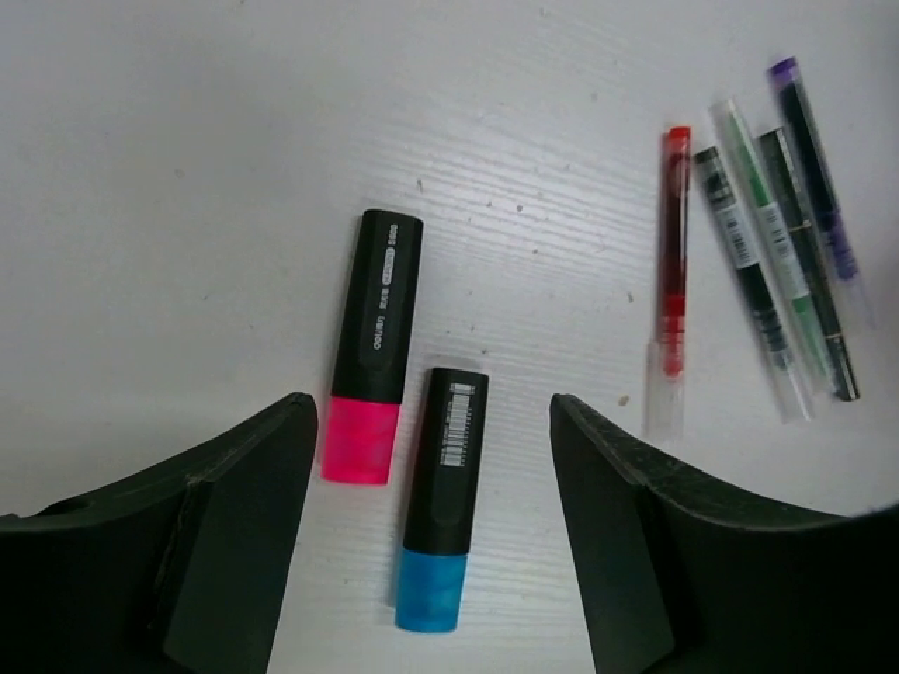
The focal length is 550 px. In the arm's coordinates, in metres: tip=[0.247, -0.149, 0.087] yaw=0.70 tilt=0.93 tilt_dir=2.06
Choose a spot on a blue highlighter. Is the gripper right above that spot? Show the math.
Blue highlighter: at (440, 499)
Spot straight below the gripper: (394, 389)
Offset right in the image: about 0.018 m
Offset up in the image: about -0.044 m
Image right, in the arm's axes = (cos(yaw), sin(yaw)) = (cos(0.70), sin(0.70)) = (0.765, 0.644)
Image up, in the arm's axes = (-sin(yaw), cos(yaw)) = (-0.644, 0.765)
Move = offset right * image right + offset up * image up = 0.018 * (0.765, 0.644) + (-0.044) * (-0.644, 0.765) = (0.042, -0.022) m
Target = tip + move = (0.247, -0.149) + (0.042, -0.022) = (0.289, -0.171) m
Distance to move = sqrt(0.042^2 + (-0.022)^2) = 0.047 m
Lined up (within 0.02 m)? 0.047 >= 0.02, so no
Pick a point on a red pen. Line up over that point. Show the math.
Red pen: at (674, 253)
Spot straight below the gripper: (394, 389)
Offset right in the image: about 0.130 m
Offset up in the image: about 0.058 m
Image right, in the arm's axes = (cos(yaw), sin(yaw)) = (cos(0.70), sin(0.70)) = (0.765, 0.644)
Image up, in the arm's axes = (-sin(yaw), cos(yaw)) = (-0.644, 0.765)
Move = offset right * image right + offset up * image up = 0.130 * (0.765, 0.644) + 0.058 * (-0.644, 0.765) = (0.062, 0.128) m
Target = tip + move = (0.247, -0.149) + (0.062, 0.128) = (0.309, -0.021) m
Distance to move = sqrt(0.062^2 + 0.128^2) = 0.142 m
Lined up to begin with (within 0.02 m)? 0.142 >= 0.02, so no
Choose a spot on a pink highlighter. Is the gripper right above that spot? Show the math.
Pink highlighter: at (372, 344)
Spot straight below the gripper: (394, 389)
Offset right in the image: about -0.008 m
Offset up in the image: about 0.017 m
Image right, in the arm's axes = (cos(yaw), sin(yaw)) = (cos(0.70), sin(0.70)) = (0.765, 0.644)
Image up, in the arm's axes = (-sin(yaw), cos(yaw)) = (-0.644, 0.765)
Move = offset right * image right + offset up * image up = -0.008 * (0.765, 0.644) + 0.017 * (-0.644, 0.765) = (-0.017, 0.008) m
Target = tip + move = (0.247, -0.149) + (-0.017, 0.008) = (0.230, -0.141) m
Distance to move = sqrt((-0.017)^2 + 0.008^2) = 0.019 m
Lined up (within 0.02 m)? 0.019 < 0.02, so yes
